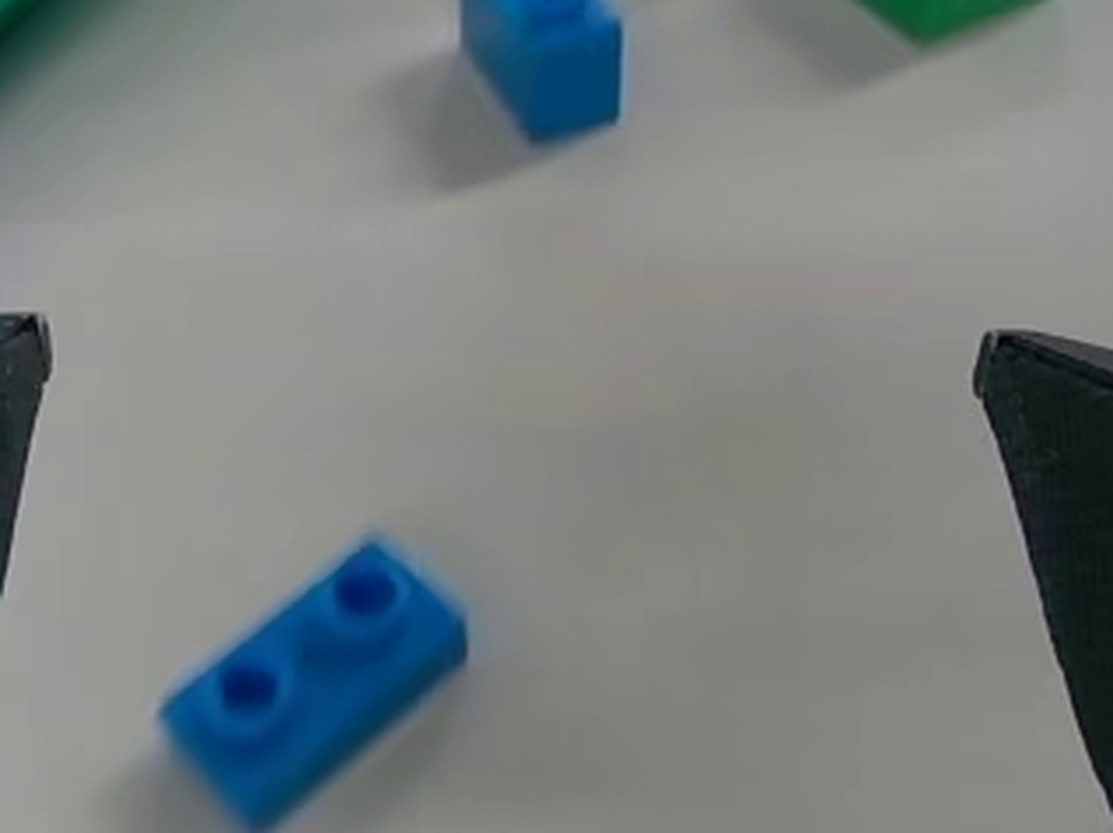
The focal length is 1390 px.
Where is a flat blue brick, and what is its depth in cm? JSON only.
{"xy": [313, 680], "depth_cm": 14.9}
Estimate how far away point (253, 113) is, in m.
0.237
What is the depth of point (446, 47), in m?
0.247
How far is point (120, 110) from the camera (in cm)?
24.1
